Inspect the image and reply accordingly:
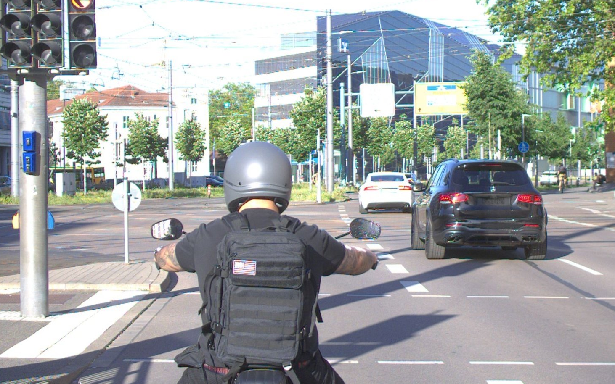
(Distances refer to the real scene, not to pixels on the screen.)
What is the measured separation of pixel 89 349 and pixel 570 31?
65.0 meters

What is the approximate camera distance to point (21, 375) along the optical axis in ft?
32.9

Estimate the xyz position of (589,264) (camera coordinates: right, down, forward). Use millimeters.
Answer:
(4415, 1123, 22569)

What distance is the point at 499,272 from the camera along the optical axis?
20.9 meters

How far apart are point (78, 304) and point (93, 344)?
3392 mm

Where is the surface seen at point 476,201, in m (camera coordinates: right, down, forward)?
(2.58, 0.15, 21.97)

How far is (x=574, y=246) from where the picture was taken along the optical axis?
2732cm

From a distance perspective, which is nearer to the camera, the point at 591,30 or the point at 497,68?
the point at 591,30

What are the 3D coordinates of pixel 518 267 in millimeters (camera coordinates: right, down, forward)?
(3184, 1134, 21749)

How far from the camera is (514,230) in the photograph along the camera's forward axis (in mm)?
21997

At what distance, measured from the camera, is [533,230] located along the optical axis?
22.0 meters

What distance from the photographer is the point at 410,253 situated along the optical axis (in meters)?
25.2

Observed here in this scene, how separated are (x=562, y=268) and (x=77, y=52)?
10.4m

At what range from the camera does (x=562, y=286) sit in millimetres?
18811

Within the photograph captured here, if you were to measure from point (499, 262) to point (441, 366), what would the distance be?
1174 cm

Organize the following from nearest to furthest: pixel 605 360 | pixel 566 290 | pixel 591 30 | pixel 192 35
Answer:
pixel 605 360, pixel 566 290, pixel 192 35, pixel 591 30

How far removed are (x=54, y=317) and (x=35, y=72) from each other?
7.81ft

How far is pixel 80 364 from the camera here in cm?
1102

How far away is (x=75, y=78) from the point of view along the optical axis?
14.0m

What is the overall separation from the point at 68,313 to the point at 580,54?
187 ft

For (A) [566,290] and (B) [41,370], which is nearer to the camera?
(B) [41,370]

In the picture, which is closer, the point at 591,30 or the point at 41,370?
the point at 41,370

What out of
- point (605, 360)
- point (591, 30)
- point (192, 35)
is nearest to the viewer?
point (605, 360)
